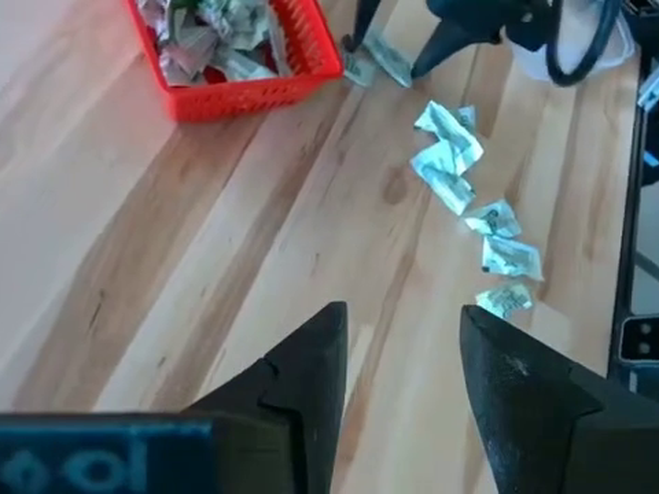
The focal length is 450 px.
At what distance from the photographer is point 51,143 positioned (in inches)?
10.40

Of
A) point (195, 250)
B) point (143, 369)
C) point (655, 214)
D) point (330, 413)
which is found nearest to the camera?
point (330, 413)

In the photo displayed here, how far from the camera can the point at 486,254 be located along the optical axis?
1.169ft

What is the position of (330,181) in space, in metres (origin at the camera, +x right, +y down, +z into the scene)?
(0.001, -0.047, 0.324)

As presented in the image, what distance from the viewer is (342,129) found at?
34.0 centimetres

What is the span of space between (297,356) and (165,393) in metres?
0.20

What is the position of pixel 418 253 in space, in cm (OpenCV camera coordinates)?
(6.8, 0.5, 33.5)

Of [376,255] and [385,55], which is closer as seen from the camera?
[376,255]

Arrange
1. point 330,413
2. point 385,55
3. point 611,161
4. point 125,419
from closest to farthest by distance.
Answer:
point 125,419 < point 330,413 < point 385,55 < point 611,161

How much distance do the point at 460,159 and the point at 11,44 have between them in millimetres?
305

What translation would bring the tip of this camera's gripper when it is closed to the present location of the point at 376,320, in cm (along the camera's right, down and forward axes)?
(1.3, 3.1, 19.9)

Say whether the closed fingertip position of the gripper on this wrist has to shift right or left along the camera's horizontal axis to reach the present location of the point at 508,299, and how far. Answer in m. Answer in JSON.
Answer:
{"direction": "right", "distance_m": 0.121}

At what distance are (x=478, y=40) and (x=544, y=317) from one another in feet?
0.76

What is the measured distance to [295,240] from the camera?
30.2 centimetres

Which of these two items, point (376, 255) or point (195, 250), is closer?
point (195, 250)

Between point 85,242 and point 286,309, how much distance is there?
119 millimetres

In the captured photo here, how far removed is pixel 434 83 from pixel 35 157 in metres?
0.30

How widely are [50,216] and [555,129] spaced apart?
0.44 meters

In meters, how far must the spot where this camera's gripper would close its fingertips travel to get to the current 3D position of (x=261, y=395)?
0.05

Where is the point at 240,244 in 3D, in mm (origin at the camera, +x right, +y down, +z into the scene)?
(-55, -1, 288)

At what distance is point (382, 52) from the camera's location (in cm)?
37.4

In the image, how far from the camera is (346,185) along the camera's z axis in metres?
0.33

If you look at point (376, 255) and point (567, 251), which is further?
point (567, 251)

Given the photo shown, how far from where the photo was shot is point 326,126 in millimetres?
336

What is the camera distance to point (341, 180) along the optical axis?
12.92 inches

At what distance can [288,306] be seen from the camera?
0.945 ft

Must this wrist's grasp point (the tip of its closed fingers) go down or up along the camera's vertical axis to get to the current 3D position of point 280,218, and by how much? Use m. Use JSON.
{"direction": "up", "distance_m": 0.039}
